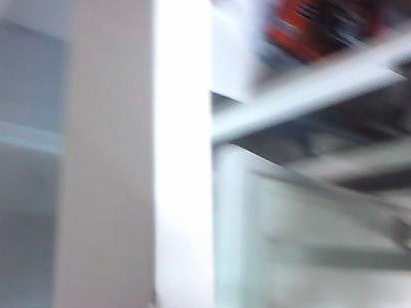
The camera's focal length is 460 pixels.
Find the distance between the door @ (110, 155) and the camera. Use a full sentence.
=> From the viewpoint of this photo, the door @ (110, 155) is 12.9 cm away.
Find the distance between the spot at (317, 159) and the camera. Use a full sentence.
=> From the viewpoint of this photo, the spot at (317, 159) is 96.4 cm away.
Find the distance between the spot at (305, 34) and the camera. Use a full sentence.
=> From the viewpoint of this photo, the spot at (305, 34) is 71.1 cm away.
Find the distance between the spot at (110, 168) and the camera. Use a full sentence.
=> From the viewpoint of this photo, the spot at (110, 168) is 12.7 cm away.
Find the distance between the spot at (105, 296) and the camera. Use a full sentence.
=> From the viewpoint of this photo, the spot at (105, 296) is 11.8 cm away.
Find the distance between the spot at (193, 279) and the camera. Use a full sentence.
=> From the viewpoint of this photo, the spot at (193, 279) is 11.2 cm away.
